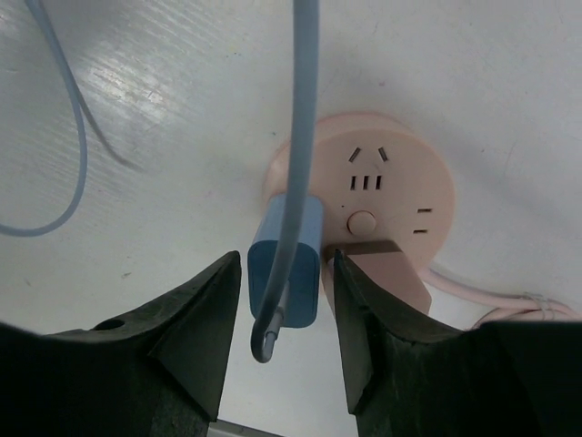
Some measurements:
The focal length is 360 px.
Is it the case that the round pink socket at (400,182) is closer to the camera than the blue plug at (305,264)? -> no
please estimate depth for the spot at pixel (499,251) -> 23.6cm
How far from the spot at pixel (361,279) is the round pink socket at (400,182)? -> 7.9cm
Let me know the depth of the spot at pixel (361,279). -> 11.1cm
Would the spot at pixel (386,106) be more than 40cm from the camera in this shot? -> no
